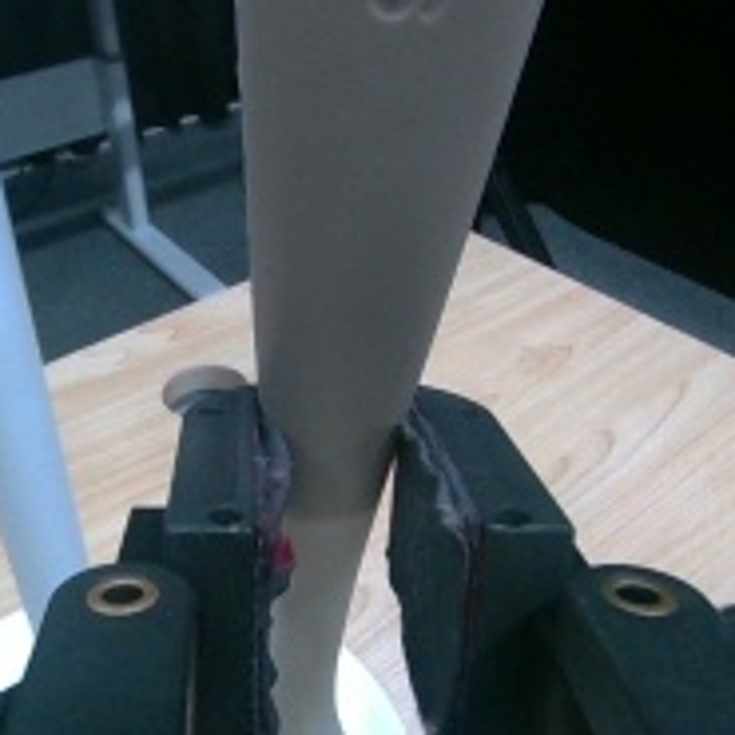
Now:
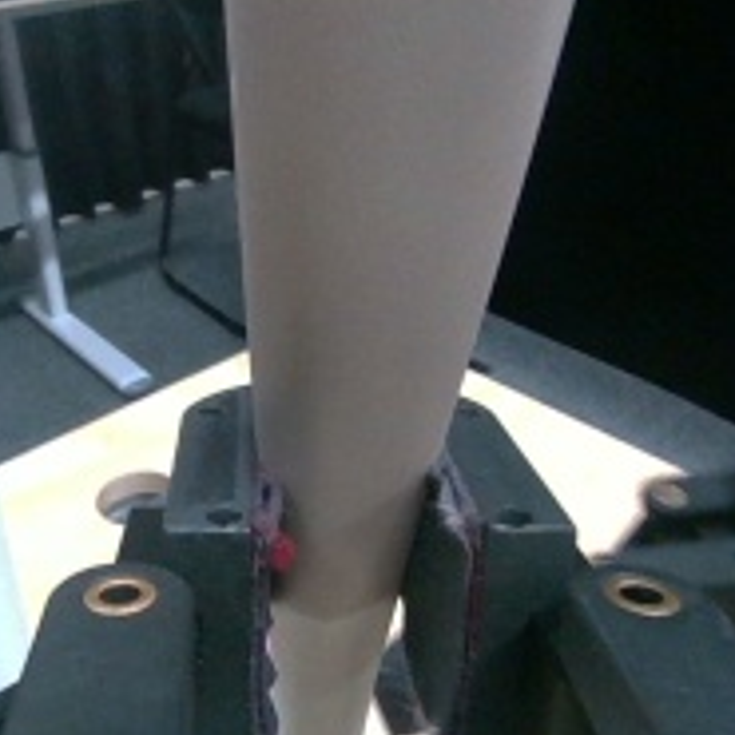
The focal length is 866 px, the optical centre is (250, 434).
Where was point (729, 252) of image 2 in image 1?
out of view
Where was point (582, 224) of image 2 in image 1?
[694, 138]
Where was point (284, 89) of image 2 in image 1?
moved
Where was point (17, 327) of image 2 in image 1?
[99, 240]
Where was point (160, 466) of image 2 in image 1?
[229, 361]
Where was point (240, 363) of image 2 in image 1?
hidden
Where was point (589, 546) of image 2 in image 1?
[680, 457]
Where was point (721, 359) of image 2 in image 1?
out of view
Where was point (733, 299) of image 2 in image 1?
out of view
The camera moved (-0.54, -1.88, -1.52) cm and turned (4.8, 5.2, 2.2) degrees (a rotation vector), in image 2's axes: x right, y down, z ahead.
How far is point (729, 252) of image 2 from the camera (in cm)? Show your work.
In image 1: out of view, so can't triangulate
Depth by eye ≈ 135.9 cm
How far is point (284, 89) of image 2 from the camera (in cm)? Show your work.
In image 1: it moved, so can't triangulate
Depth by eye ≈ 5.7 cm
